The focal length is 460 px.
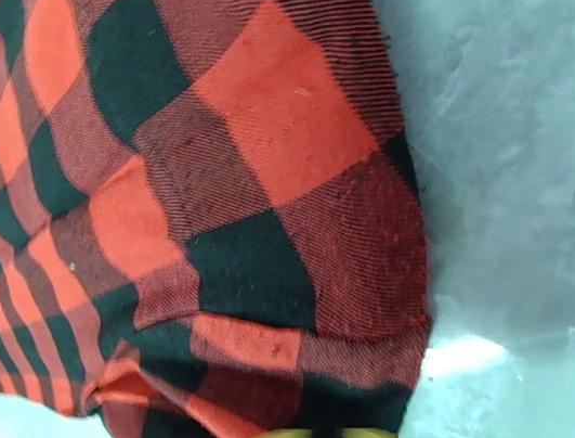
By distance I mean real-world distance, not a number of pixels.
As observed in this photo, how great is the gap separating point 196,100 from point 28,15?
0.337 ft

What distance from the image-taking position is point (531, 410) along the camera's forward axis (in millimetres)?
97

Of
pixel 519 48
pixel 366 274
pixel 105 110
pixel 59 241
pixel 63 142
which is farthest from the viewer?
pixel 59 241

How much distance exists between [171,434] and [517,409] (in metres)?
0.106

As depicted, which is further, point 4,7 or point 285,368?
point 4,7

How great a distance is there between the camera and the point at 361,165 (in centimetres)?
9.4

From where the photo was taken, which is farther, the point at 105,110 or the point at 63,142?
the point at 63,142

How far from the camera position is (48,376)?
0.857ft

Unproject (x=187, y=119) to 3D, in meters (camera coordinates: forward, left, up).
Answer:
(0.111, 0.025, 0.025)

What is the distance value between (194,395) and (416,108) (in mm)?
95

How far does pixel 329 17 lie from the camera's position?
0.086 meters

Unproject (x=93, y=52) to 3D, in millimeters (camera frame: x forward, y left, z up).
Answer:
(123, 60, 50)

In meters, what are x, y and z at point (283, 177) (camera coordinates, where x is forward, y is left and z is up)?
(0.102, 0.001, 0.009)

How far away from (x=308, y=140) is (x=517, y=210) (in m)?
0.047

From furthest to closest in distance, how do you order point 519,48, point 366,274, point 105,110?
point 105,110, point 366,274, point 519,48

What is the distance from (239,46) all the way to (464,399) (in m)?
0.103

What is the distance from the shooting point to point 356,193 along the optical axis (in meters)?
0.096

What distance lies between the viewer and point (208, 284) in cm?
12.7

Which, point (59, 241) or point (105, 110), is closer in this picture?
point (105, 110)

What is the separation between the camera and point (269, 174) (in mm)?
104

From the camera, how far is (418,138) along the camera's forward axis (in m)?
0.093

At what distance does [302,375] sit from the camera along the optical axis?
0.110 m

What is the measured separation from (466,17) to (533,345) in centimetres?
7.4
